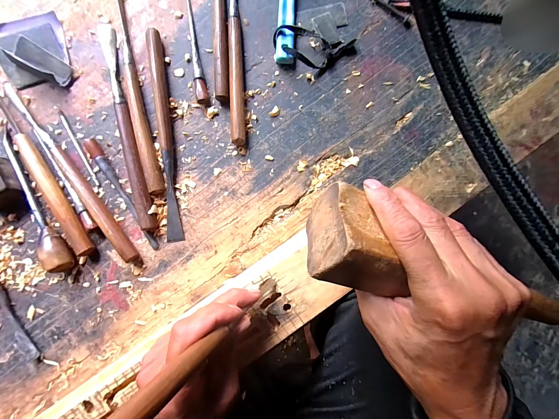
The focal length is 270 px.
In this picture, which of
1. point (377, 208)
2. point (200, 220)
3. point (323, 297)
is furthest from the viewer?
point (200, 220)

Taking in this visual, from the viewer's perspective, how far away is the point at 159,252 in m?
0.321

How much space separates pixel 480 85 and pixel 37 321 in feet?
2.000

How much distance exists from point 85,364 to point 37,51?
372 millimetres

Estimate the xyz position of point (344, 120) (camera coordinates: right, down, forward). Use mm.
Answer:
(81, -111, 337)

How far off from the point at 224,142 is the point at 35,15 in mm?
284

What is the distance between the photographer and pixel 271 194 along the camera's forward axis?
0.328 m

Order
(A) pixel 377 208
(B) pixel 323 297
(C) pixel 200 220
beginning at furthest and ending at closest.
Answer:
(C) pixel 200 220 → (B) pixel 323 297 → (A) pixel 377 208

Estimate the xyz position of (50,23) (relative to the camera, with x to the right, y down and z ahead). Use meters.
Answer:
(-0.284, -0.232, 0.335)

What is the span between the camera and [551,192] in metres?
0.824

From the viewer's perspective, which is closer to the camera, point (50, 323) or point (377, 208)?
point (377, 208)

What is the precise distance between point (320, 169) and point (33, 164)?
1.113 feet

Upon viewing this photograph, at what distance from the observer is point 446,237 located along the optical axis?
0.582 ft

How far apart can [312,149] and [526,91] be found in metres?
0.281

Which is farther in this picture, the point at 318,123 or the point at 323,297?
the point at 318,123

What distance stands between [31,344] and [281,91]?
417 mm

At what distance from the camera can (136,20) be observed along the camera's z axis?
342 millimetres

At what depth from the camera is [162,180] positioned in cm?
32.1

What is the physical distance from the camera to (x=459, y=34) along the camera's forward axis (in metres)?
0.348

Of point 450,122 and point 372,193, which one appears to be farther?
point 450,122

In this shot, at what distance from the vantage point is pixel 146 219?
1.011 feet

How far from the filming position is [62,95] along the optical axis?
33.5cm

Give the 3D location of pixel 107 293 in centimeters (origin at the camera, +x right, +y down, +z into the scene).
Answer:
(-20.2, 9.9, 31.8)
